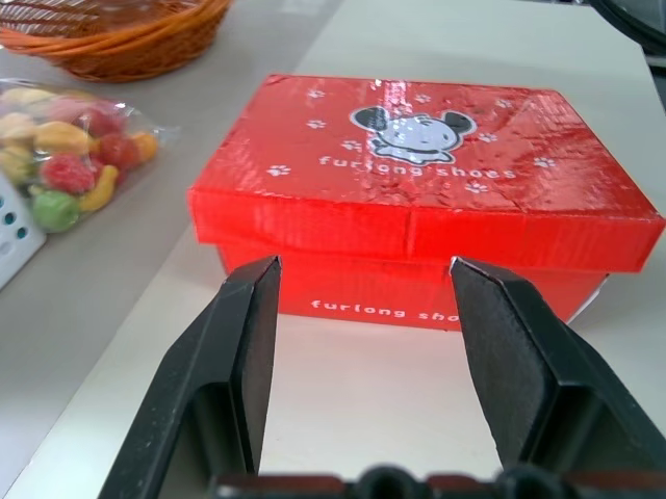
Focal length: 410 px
Say the depth of the point at (197,63). [m] Digits only.
0.452
From the shoebox at (426,198), how far is the point at (122,164), in m? Digits only.
0.245
What's the camera's distance to the point at (79,362), in m? Digits only.
0.241
